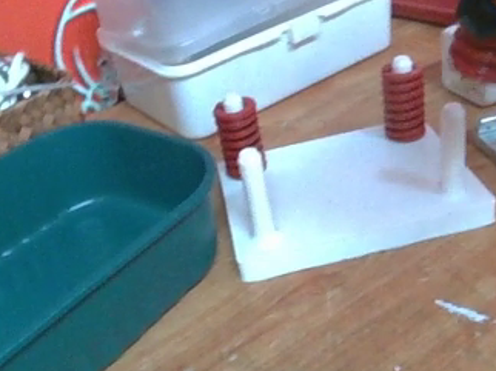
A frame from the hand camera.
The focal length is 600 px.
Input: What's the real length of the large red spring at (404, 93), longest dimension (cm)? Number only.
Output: 6.1
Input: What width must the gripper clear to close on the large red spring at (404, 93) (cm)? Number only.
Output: 2.8
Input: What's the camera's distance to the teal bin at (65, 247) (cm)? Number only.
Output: 40.6
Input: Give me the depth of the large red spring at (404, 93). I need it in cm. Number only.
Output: 41.7
